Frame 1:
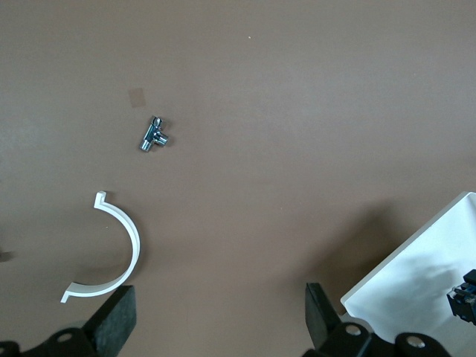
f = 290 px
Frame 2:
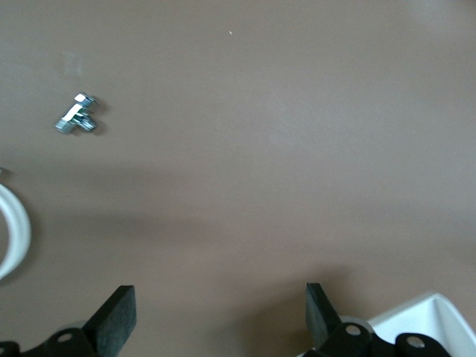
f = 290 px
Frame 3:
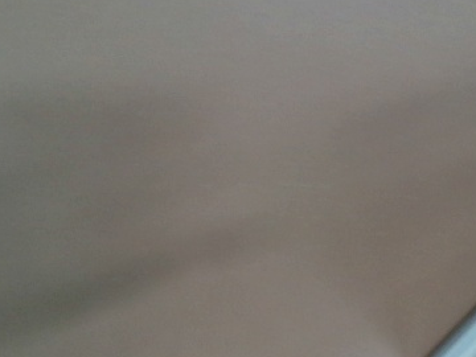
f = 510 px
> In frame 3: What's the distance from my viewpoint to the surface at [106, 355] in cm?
Estimated at 41.9cm.
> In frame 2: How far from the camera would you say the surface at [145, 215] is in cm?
Around 41.4cm.
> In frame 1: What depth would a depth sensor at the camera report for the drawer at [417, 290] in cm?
The depth is 43.0cm.
